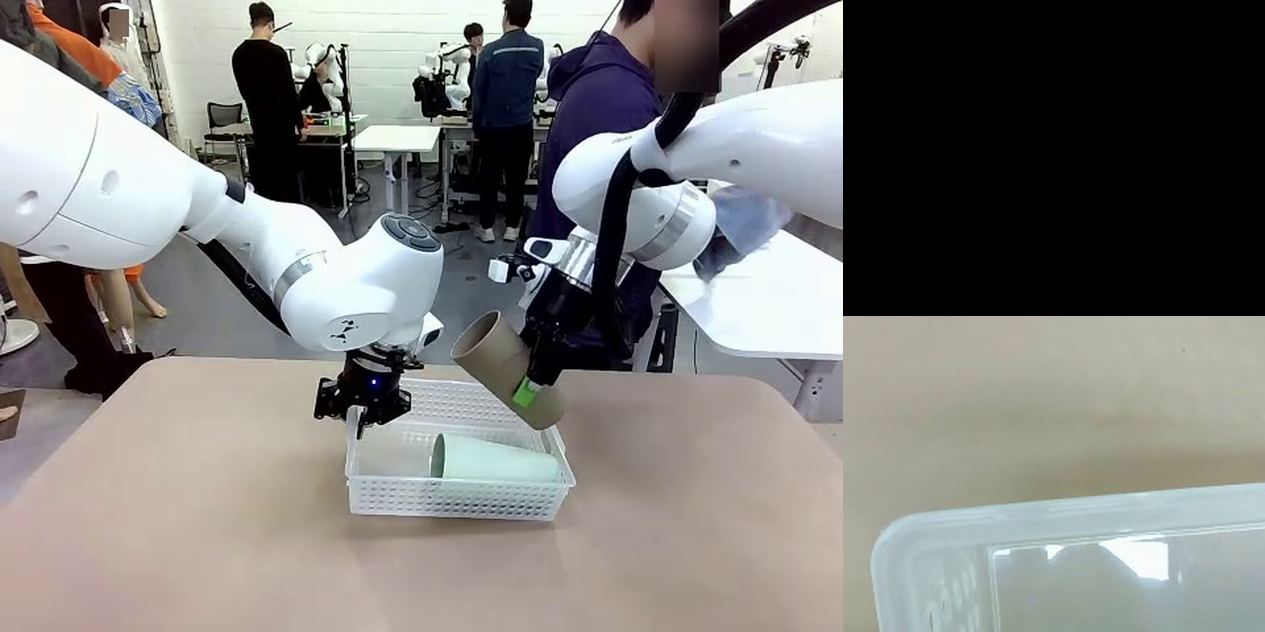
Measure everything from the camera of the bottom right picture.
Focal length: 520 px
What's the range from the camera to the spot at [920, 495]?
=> 20.5 cm.
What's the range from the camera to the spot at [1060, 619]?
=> 19.0 cm.
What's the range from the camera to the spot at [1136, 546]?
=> 19.3 cm.
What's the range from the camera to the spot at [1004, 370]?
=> 20.9 cm.
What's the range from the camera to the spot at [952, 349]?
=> 20.9 cm.
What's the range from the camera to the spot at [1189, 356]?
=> 21.3 cm.
